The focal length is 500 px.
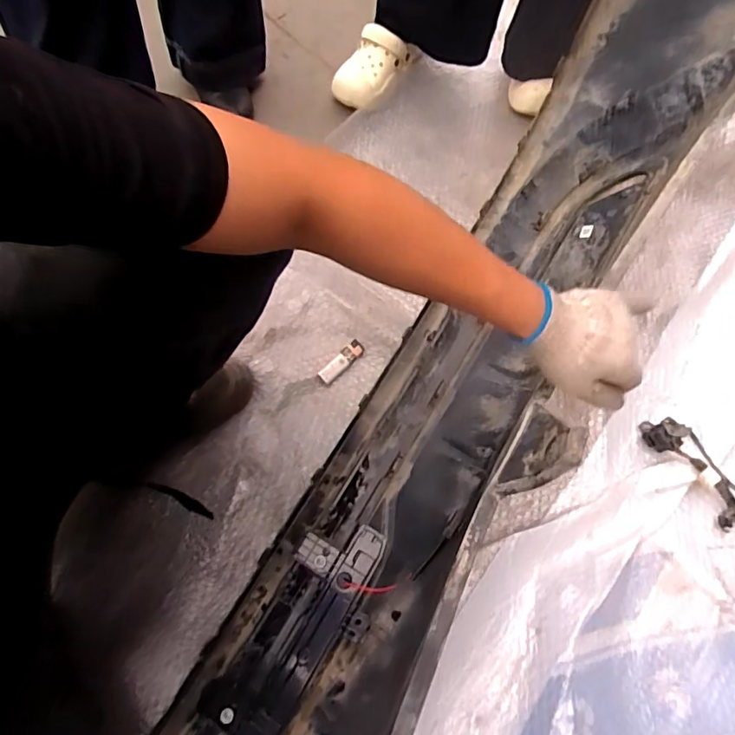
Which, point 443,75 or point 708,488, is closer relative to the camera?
point 708,488

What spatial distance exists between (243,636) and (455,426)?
36.5 cm

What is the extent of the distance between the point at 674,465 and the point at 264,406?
561 millimetres

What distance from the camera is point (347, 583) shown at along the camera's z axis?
576 mm

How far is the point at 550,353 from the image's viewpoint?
0.448m

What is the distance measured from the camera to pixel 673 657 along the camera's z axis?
597 millimetres

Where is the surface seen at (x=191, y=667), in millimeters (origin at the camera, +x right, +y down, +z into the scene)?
(-205, 350, 587)

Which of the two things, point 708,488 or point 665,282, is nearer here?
point 708,488

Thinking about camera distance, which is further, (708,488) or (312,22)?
(312,22)

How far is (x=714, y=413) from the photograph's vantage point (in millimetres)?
709

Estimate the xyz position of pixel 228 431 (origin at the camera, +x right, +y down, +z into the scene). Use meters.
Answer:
(-0.195, 0.089, 0.707)

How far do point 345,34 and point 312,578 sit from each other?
45.15 inches

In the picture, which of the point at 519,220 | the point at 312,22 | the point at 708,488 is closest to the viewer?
the point at 708,488

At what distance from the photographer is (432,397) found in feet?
2.244

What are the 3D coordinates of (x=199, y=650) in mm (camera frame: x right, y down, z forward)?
(-196, 330, 587)

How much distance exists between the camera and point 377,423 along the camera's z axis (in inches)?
26.68

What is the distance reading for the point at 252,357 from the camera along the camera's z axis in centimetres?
73.5

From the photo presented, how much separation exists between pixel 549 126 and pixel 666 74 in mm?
151

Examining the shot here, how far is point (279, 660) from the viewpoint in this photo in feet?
1.892

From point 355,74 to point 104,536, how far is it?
2.771 ft

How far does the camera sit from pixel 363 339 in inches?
29.27

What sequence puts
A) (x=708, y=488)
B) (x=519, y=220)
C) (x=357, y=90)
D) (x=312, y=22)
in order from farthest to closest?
(x=312, y=22)
(x=357, y=90)
(x=519, y=220)
(x=708, y=488)

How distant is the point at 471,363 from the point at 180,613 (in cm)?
48.9
